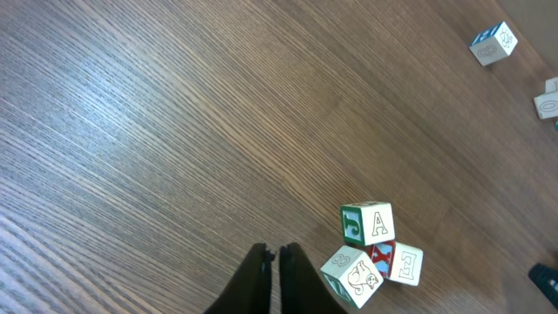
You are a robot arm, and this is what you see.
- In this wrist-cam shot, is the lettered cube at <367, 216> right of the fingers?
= yes
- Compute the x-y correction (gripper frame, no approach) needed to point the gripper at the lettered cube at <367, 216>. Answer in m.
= right by 0.069, down by 0.066
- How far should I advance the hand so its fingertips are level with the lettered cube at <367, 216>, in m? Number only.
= 0.107
